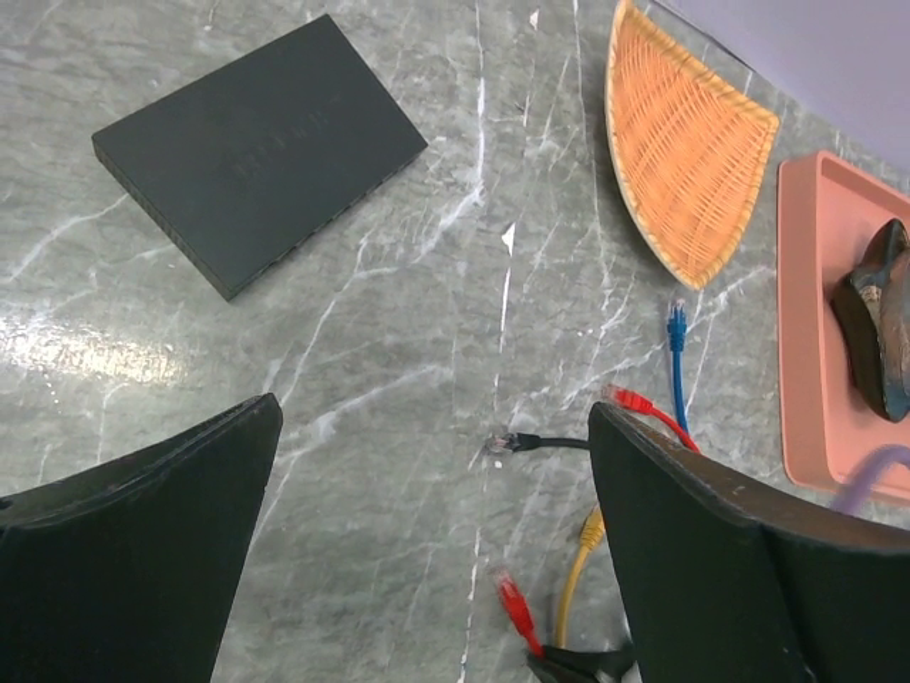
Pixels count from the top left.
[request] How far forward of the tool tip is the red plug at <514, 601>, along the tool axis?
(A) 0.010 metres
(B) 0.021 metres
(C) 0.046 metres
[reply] (B)
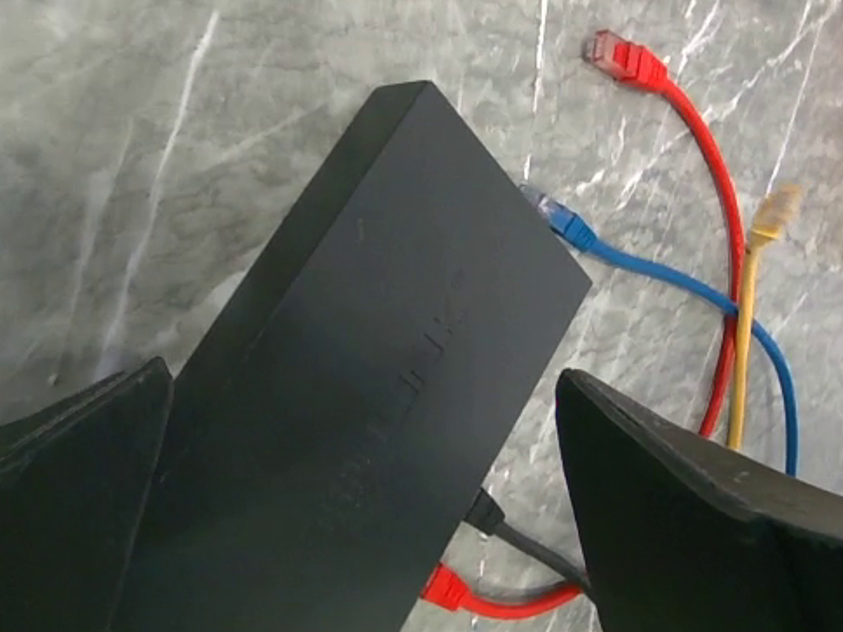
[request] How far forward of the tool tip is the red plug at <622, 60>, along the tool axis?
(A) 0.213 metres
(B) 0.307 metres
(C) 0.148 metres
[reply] (C)
